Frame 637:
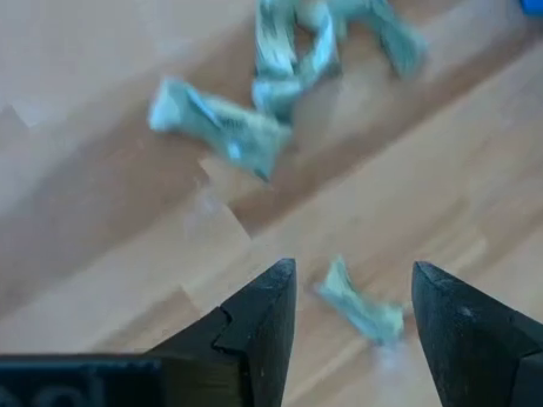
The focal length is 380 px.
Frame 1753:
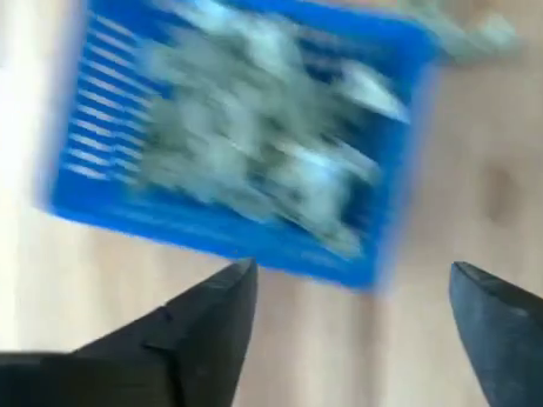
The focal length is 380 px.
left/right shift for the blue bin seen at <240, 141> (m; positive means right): -0.052
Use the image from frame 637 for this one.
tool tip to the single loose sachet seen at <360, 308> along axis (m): 0.078
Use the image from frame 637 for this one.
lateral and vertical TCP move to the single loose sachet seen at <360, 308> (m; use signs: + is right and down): (+0.009, +0.061)
